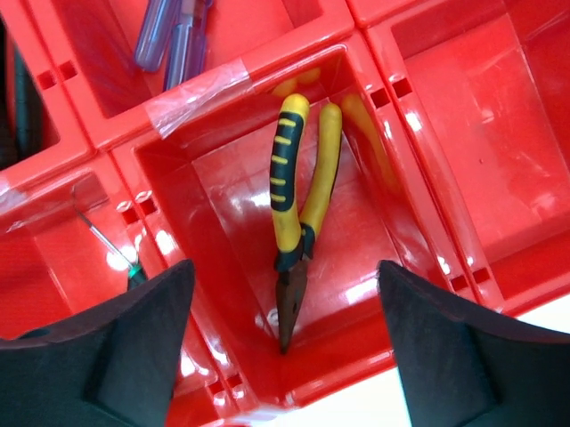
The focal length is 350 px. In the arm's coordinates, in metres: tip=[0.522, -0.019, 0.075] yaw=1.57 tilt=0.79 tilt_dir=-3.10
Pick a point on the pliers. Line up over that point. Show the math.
Pliers: pixel (296, 233)
Spot straight below the gripper: (289, 253)
Gap right in the picture ≈ 0.004 m
Gap up in the picture ≈ 0.012 m
Picture right, in the arm's axes = (cos(yaw), sin(yaw)) = (cos(1.57), sin(1.57)) = (0.001, 1.000)
Picture up, in the arm's axes = (-sin(yaw), cos(yaw)) = (-1.000, 0.001)
Move = gap right × picture right + gap up × picture up = 0.004 × (0.001, 1.000) + 0.012 × (-1.000, 0.001) = (-0.012, 0.004) m
Goal = tip + move = (0.522, -0.019) + (-0.012, 0.004) = (0.510, -0.015) m
Distance to move = √((-0.012)² + 0.004²) = 0.013 m
Lined up to begin with (within 0.02 m)? 0.013 < 0.02, so yes
